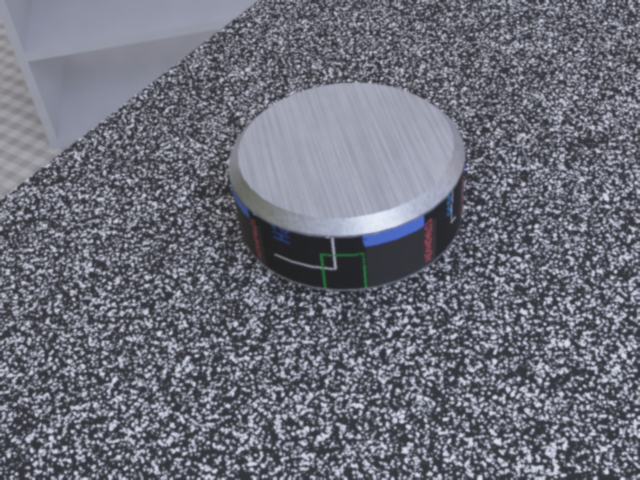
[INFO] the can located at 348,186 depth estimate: 11.3 inches
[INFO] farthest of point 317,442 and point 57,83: Point 57,83
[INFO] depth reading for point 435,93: 15.0 inches
